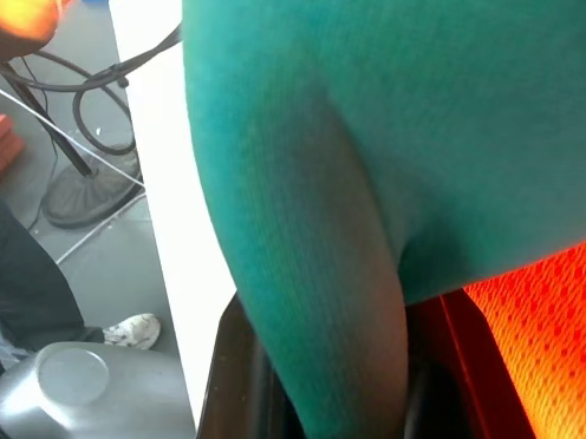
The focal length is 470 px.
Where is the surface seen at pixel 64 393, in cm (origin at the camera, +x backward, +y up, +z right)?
(-34.7, -12.7, -16.6)

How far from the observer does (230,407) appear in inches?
2.21

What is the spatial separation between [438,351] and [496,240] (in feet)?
0.058

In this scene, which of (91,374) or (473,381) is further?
(91,374)

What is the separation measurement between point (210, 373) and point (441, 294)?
0.034m

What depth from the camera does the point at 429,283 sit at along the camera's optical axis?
67 millimetres

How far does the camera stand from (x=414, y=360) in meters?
0.062

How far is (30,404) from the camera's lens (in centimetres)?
34.0

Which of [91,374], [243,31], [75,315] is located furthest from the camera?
[75,315]

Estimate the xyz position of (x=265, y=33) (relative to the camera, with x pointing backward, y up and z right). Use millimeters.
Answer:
(-52, 21, -3)

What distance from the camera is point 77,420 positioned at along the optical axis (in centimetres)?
34.7

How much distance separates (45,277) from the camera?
0.878 m

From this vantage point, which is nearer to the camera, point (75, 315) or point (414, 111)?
point (414, 111)

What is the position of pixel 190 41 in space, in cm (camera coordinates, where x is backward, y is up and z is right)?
(-5.5, 2.1, -1.2)

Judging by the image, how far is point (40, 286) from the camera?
0.870m

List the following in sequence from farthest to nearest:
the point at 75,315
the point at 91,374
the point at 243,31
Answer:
the point at 75,315, the point at 91,374, the point at 243,31

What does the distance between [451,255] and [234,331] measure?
3.2 cm

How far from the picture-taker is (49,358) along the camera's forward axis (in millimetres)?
361

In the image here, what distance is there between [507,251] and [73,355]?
0.375 meters

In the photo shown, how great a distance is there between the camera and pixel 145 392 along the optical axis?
1.246ft

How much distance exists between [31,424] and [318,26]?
382 millimetres

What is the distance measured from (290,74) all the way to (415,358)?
4.0 centimetres
